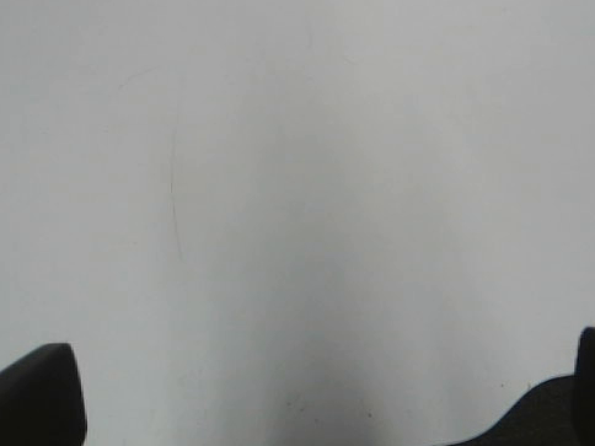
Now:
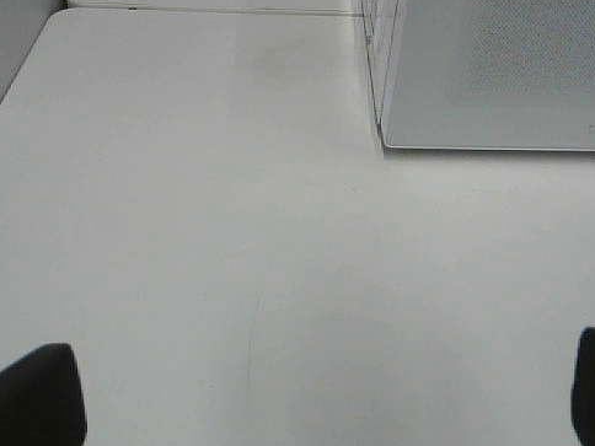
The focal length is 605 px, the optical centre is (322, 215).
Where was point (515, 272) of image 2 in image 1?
[479, 66]
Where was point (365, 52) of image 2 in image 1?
out of view
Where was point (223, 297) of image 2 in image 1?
[134, 138]
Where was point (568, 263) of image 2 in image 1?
[539, 48]
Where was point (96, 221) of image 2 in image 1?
out of view
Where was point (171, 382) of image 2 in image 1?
[90, 249]
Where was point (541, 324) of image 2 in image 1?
[508, 129]
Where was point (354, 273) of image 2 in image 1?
[291, 89]
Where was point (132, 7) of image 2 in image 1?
out of view
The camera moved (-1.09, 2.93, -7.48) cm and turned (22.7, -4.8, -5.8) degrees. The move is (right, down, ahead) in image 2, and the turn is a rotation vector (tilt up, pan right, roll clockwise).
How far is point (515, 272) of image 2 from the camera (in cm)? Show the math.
Same point in image 1: (479, 66)
Lens distortion: small
Corrected for the turn = (479, 66) rotated by (-22.7, 4.8, 5.8) degrees = (535, 328)
Disparity in y = 328 - 272 = 56 px
Pixels from centre = 328 - 215 = 113 px
Depth = (focal length * move down - pixels from centre * move ahead) / disparity = (605 * 2.93 - 113 * (-7.48)) / 56 = (1772.65 - (-845.24)) / 56 = 2617.89 / 56 = 46.7 cm
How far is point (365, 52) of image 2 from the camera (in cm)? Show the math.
Same point in image 1: out of view, so can't triangulate
Estimated depth: about 65.9 cm
